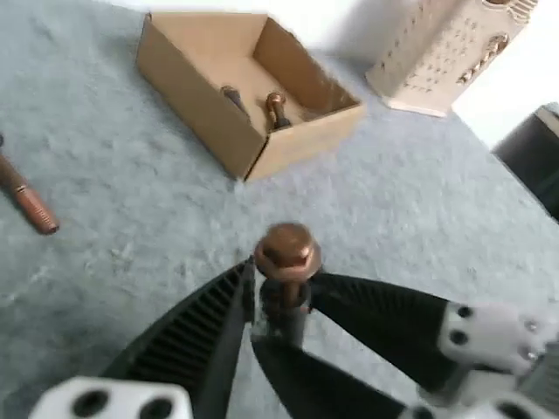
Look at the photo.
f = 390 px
Okay, how far behind the spot at (420, 346) does the spot at (102, 248) sit? 3.8 inches.
Range to the spot at (484, 284)? 14.8 inches.
Of the spot at (265, 189) and the spot at (502, 262), which one is farther from the camera? The spot at (502, 262).
How far from the camera would you say the spot at (7, 140) is? 9.8 inches.
What's the 3D distance the spot at (7, 140) to the spot at (502, 262)? 17.8 inches.
